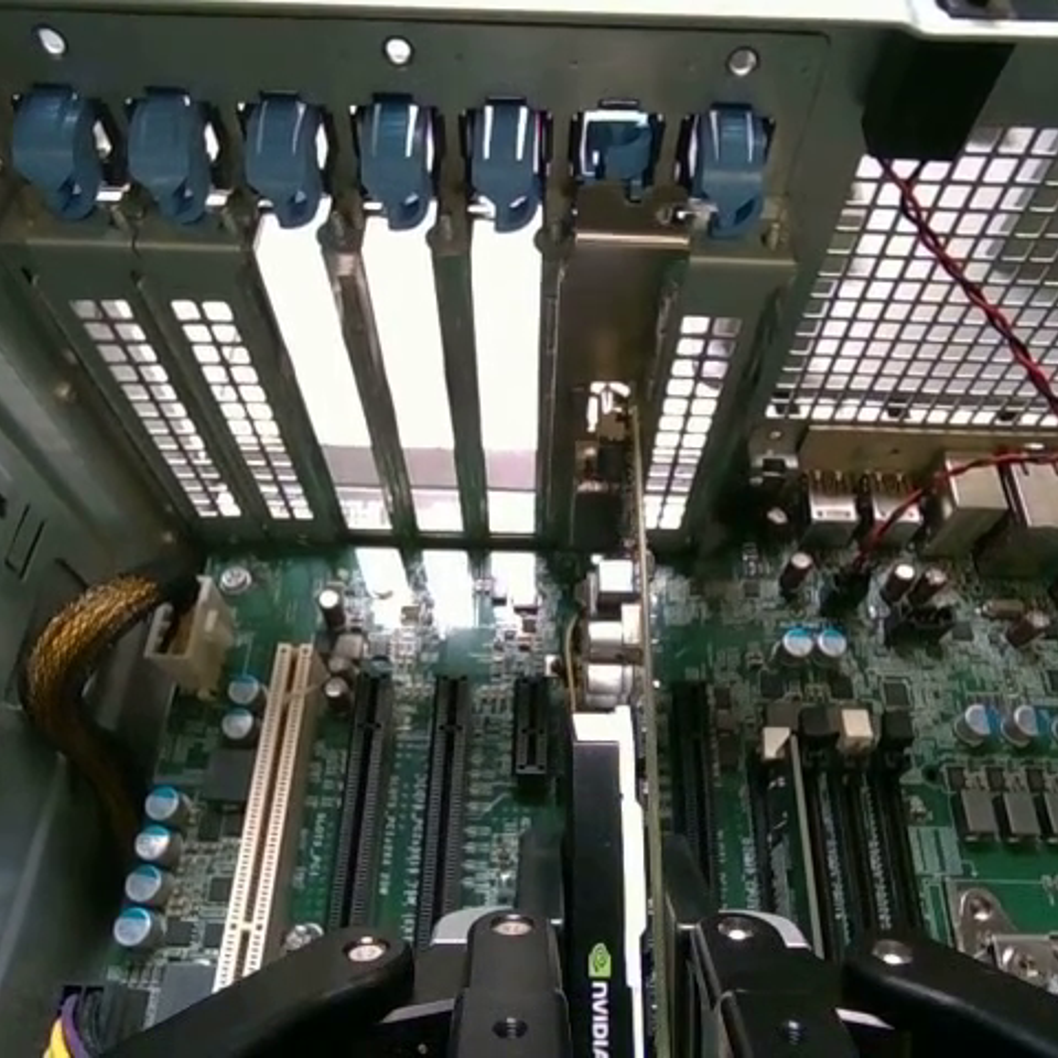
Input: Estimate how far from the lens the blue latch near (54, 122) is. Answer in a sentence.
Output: The estimated depth of the blue latch near (54, 122) from the camera is 0.151 m.
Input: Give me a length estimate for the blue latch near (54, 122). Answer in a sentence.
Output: The longest measurement of the blue latch near (54, 122) is around 0.021 m.
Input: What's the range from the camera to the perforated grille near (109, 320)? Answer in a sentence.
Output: The distance between the lens and the perforated grille near (109, 320) is 0.176 m.
